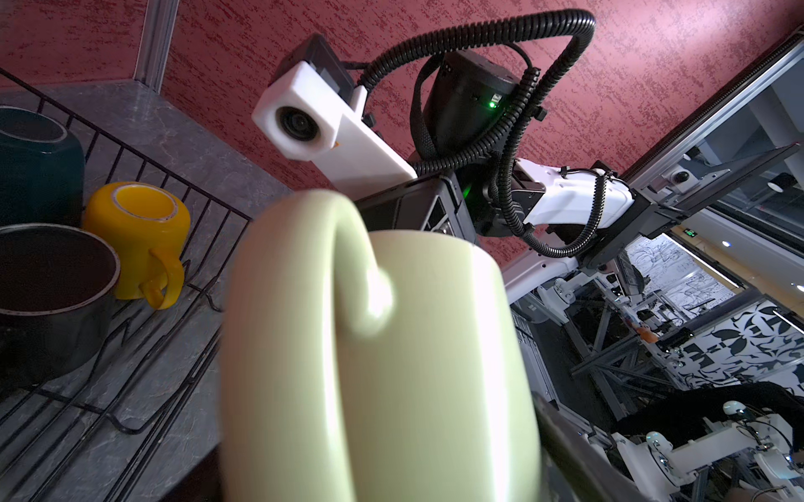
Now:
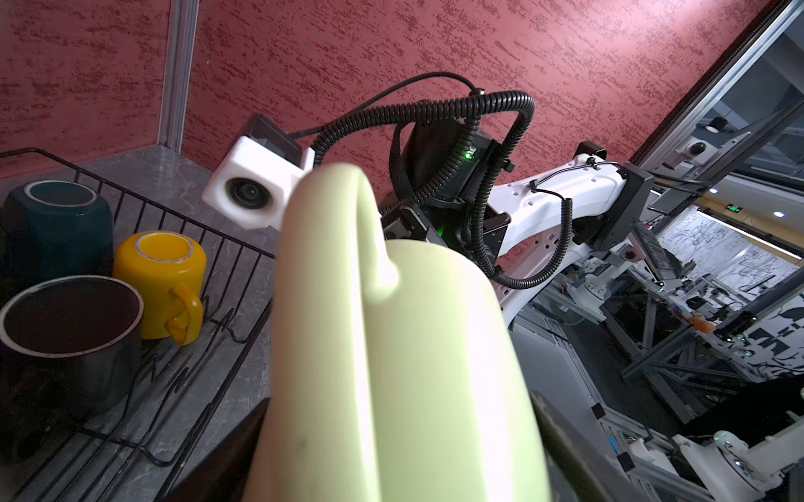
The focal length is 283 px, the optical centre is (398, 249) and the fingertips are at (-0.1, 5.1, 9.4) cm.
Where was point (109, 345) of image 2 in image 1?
[80, 307]
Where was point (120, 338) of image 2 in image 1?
[93, 300]
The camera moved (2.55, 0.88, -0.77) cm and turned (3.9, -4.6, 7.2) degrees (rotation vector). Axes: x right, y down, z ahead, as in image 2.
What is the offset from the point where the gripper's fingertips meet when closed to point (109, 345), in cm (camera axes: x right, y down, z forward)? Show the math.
Match in image 1: (80, 307)
Lens distortion: small
Corrected for the turn = (80, 307) rotated by (-3.9, 4.6, -7.2) degrees = (132, 358)
Shift in x = 132 - 109 = 23 px
Pixels from centre = 132 - 398 = -266 px
Depth = (focal length * move right - pixels from centre * move ahead) / shift = (283 * 2.55 - (-266) * (-0.77)) / 23 = (721.65 - 204.82) / 23 = 516.83 / 23 = 22.5 cm
Right of the camera: about -23.1 cm
Down from the camera: about 7.2 cm
From the fingertips = (right, down, depth) - fingertips = (-23.1, 7.2, 22.5) - (-0.1, 5.1, 9.4) = (-23.0, 2.1, 13.1) cm
If I closed now, would that point be between the fingertips? no
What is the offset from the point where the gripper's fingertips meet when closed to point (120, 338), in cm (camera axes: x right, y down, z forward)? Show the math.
Match in image 1: (93, 300)
Lens distortion: small
Corrected for the turn = (93, 300) rotated by (-3.9, 4.6, -7.2) degrees = (143, 350)
Shift in x = 143 - 120 = 23 px
Pixels from centre = 143 - 398 = -255 px
Depth = (focal length * move right - pixels from centre * move ahead) / shift = (283 * 2.55 - (-255) * (-0.77)) / 23 = (721.65 - 196.35) / 23 = 525.3 / 23 = 22.8 cm
Right of the camera: about -22.5 cm
Down from the camera: about 6.8 cm
From the fingertips = (right, down, depth) - fingertips = (-22.5, 6.8, 22.8) - (-0.1, 5.1, 9.4) = (-22.4, 1.7, 13.4) cm
If I closed now, would that point be between the fingertips? no
